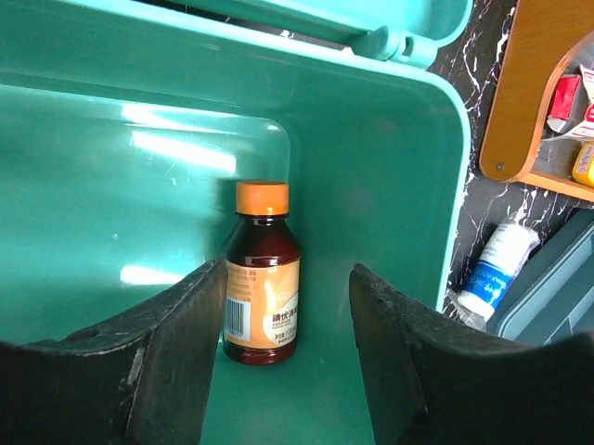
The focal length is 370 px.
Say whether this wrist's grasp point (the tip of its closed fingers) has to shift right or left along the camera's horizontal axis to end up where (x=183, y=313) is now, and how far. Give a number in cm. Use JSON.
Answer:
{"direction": "left", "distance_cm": 2.6}

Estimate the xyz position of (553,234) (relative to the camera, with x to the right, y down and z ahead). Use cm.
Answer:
(28.1, 1.0, 38.4)

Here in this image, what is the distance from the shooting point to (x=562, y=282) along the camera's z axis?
0.406m

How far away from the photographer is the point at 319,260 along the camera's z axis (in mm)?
202

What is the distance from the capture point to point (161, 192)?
19.7 centimetres

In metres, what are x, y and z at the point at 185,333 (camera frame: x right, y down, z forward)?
(-0.028, 0.029, 0.097)

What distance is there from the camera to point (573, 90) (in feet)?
0.998

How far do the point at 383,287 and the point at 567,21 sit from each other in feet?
0.907

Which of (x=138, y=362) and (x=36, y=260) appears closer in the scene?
(x=138, y=362)

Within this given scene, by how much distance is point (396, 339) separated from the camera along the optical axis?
0.272 ft

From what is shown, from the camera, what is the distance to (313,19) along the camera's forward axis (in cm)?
10.0

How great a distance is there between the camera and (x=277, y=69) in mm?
112

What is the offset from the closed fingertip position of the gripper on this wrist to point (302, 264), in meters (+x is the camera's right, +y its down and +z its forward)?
(0.009, 0.005, 0.071)

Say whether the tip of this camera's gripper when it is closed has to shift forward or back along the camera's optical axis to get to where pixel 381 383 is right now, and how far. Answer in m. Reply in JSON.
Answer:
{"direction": "back", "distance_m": 0.052}

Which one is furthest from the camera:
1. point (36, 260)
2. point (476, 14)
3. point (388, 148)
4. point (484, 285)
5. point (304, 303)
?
point (484, 285)

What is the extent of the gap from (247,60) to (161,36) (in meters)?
0.025

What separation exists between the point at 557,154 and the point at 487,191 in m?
0.102

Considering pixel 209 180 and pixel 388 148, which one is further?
pixel 209 180

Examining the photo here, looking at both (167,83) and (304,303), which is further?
(304,303)

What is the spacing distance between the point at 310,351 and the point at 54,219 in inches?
5.96

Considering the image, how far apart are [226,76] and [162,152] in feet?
0.260

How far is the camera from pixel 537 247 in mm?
374

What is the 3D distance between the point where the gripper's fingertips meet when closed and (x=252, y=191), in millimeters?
54

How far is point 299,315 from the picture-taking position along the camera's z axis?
222 mm

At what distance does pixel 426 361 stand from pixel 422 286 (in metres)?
0.075

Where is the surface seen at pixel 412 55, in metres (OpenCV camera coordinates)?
(0.034, -0.047, 0.101)

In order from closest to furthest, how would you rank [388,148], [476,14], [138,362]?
[138,362] → [388,148] → [476,14]
